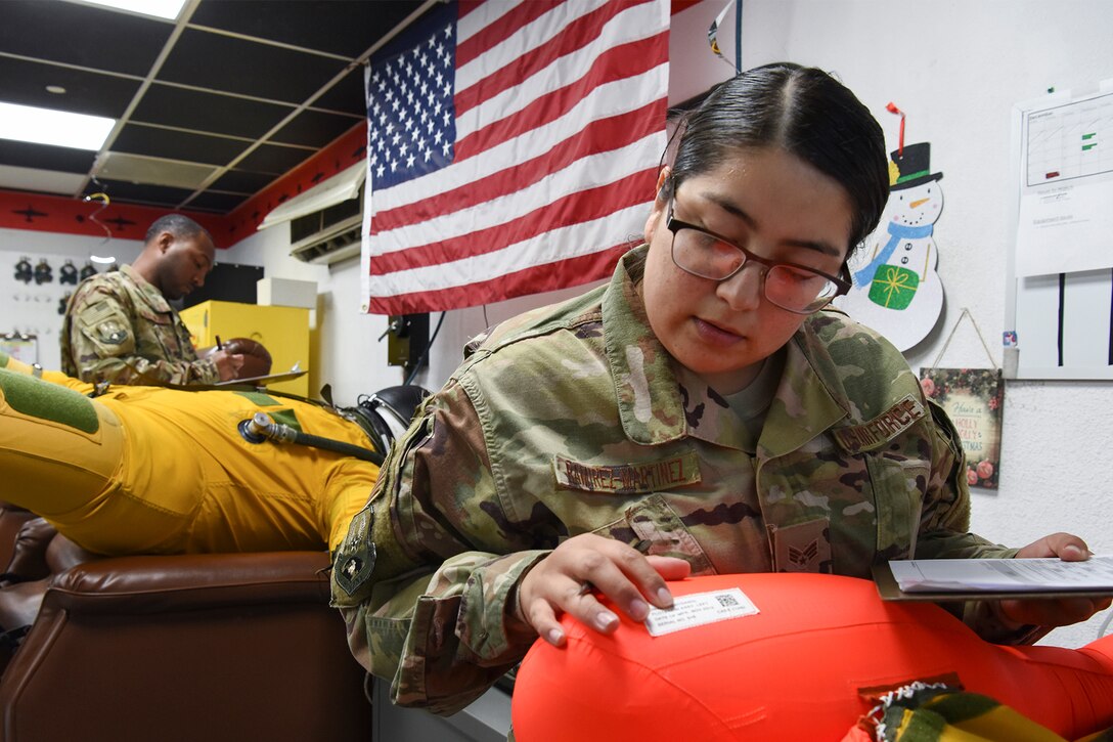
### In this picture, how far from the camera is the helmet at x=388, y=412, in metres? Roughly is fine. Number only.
1.93

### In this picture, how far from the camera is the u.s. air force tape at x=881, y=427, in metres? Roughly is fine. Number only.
0.82

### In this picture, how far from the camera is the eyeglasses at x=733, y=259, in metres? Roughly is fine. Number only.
0.74

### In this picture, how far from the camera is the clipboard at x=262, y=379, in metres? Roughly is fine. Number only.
2.03

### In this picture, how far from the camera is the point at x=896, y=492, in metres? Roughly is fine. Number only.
0.81

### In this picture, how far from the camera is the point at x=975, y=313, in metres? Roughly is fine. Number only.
1.34

